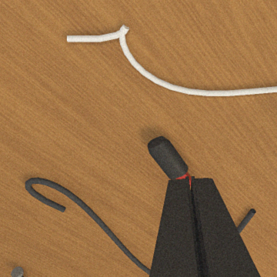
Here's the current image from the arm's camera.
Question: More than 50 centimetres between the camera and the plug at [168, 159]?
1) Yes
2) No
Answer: 2

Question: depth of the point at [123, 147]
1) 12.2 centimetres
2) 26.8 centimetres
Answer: 2

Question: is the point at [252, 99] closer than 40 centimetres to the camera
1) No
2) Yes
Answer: 2

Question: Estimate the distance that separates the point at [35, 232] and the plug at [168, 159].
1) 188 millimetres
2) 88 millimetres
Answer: 1

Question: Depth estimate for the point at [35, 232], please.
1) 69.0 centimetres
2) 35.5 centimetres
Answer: 2

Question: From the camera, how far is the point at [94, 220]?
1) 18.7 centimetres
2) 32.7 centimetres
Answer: 2

